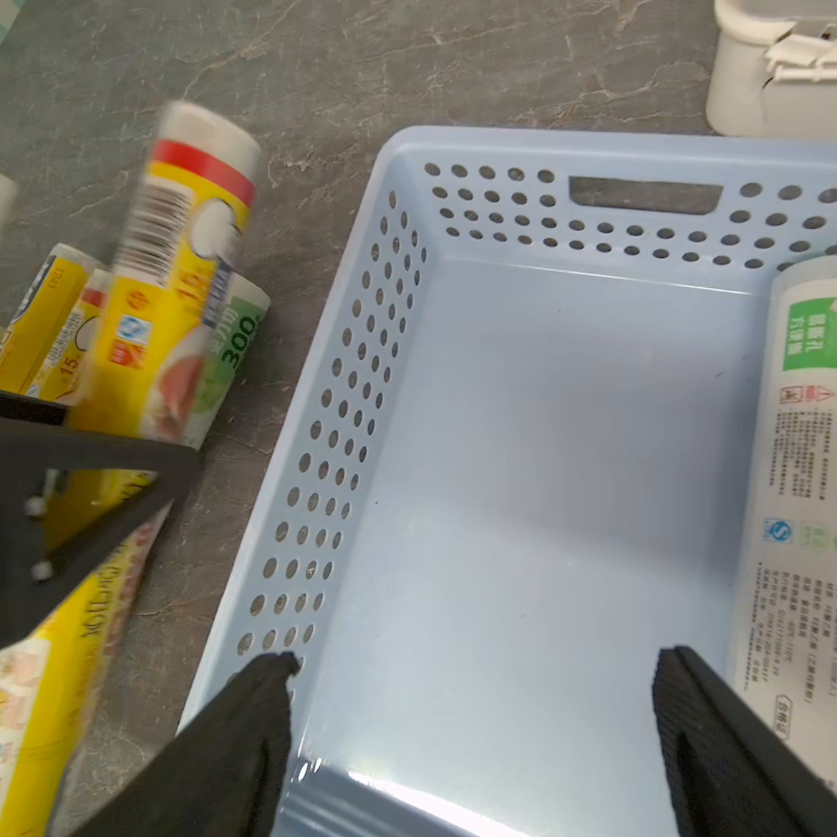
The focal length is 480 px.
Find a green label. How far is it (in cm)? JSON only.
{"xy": [833, 326], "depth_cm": 20.4}
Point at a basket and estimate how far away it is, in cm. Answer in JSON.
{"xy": [495, 529], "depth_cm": 25.9}
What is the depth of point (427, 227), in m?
0.287
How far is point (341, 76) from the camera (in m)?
0.390
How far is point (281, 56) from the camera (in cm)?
41.4
